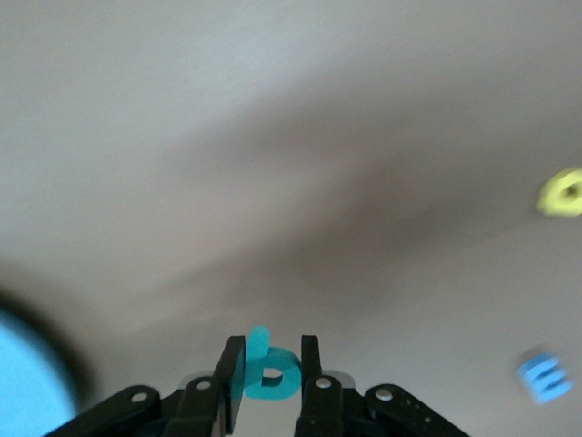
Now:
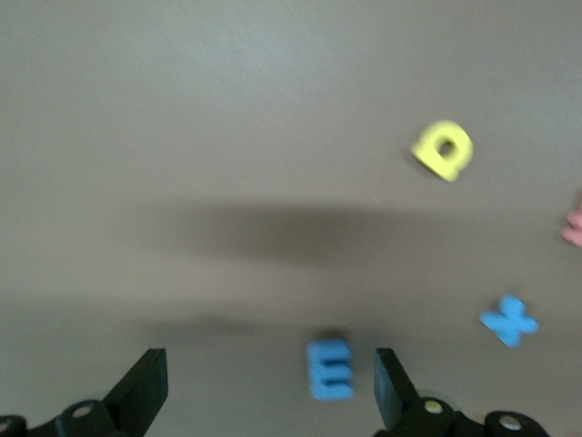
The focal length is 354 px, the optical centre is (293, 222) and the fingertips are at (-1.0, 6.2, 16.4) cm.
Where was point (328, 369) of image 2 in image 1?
[541, 379]
